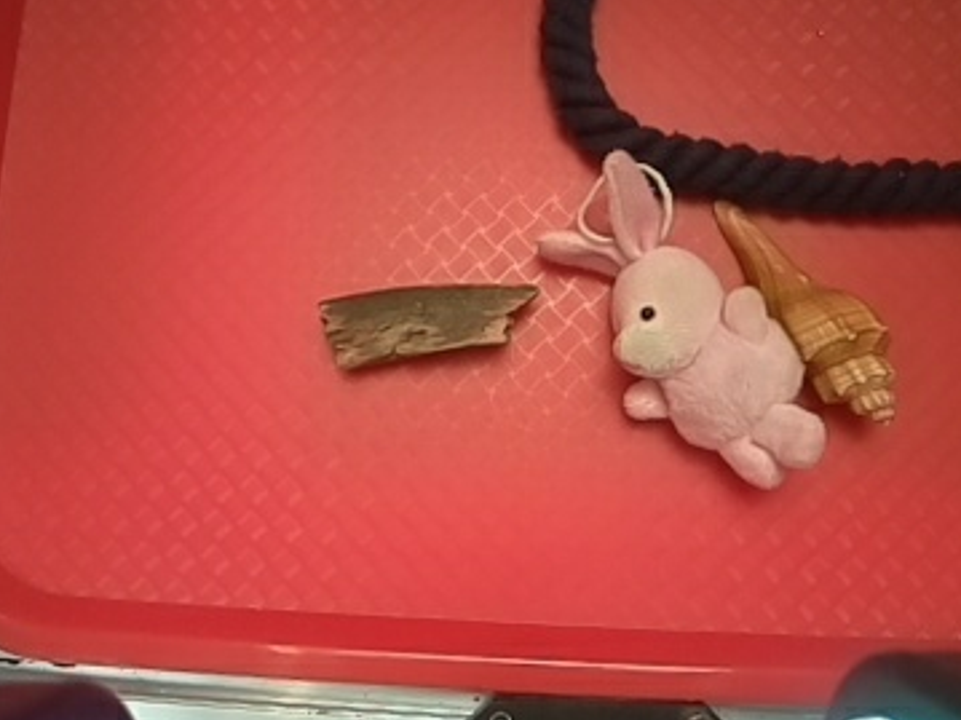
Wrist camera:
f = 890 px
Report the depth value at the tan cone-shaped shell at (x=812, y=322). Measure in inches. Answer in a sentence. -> The distance between the lens and the tan cone-shaped shell at (x=812, y=322) is 10.3 in.
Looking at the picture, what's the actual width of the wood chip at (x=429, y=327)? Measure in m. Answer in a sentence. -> The wood chip at (x=429, y=327) is roughly 0.022 m across.
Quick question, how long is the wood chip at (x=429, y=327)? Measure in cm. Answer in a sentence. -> The longest measurement of the wood chip at (x=429, y=327) is around 6.5 cm.
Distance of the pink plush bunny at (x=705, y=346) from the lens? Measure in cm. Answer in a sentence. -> The pink plush bunny at (x=705, y=346) lies at roughly 25.5 cm from the camera.
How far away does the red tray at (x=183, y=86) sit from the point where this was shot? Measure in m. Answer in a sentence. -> Seen from the camera, the red tray at (x=183, y=86) lies at a depth of 0.301 m.
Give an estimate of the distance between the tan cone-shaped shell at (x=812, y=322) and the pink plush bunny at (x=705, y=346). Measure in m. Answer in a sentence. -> The tan cone-shaped shell at (x=812, y=322) and the pink plush bunny at (x=705, y=346) are 0.036 m apart.
